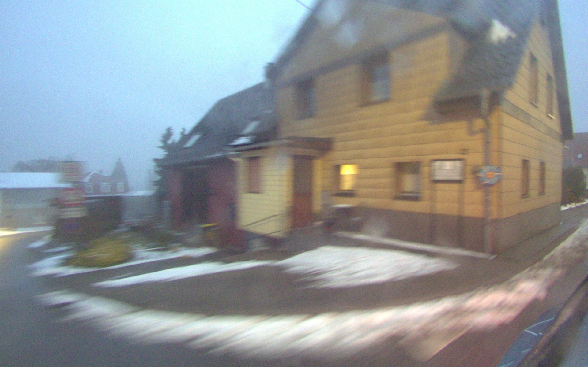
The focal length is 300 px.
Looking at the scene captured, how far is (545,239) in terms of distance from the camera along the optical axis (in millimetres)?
7538

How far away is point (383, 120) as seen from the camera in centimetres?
793

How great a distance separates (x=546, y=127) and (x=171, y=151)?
1846 cm

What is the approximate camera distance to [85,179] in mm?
9814

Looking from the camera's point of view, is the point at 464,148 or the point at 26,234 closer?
the point at 464,148

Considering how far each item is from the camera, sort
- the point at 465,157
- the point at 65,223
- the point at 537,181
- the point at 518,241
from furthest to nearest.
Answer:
the point at 65,223, the point at 537,181, the point at 518,241, the point at 465,157

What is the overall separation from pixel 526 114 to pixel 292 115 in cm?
652

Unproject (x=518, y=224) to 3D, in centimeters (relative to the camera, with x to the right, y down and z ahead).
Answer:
(522, 97, 695)

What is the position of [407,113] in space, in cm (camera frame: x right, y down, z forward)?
(287, -156, 743)

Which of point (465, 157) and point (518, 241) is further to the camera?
point (518, 241)

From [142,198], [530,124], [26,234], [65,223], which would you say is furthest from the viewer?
[142,198]

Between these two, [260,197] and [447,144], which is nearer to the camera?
[447,144]

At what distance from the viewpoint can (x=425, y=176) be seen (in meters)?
7.08

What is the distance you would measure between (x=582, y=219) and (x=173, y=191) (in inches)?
802

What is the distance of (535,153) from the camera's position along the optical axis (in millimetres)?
7771

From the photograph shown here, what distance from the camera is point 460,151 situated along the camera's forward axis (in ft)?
21.5

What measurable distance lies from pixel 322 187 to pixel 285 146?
183 cm

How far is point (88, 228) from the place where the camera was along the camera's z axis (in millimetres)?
9852

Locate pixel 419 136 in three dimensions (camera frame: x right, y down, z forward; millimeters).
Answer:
(3068, -988, 7185)

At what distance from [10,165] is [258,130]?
7.32m

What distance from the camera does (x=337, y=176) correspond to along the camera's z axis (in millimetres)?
9211

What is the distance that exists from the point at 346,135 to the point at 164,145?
29109mm

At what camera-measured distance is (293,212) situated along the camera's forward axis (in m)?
8.72
